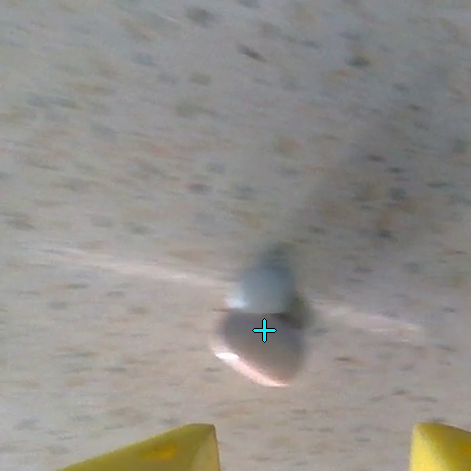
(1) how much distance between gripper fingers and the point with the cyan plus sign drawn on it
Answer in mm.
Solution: Looks like 40 millimeters.
